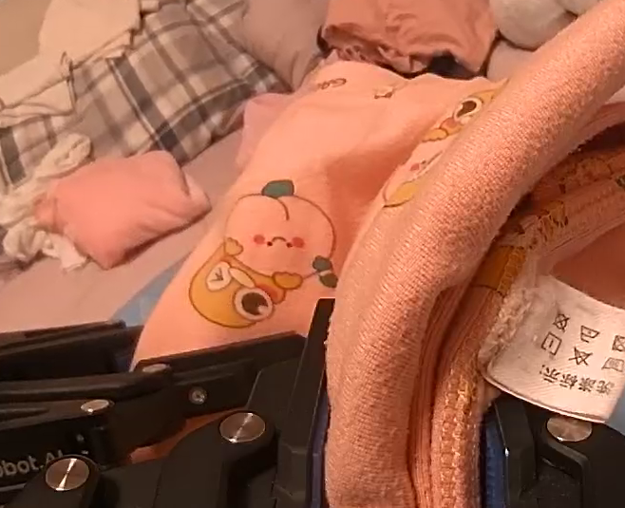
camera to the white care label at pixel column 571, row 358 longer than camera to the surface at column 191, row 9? no
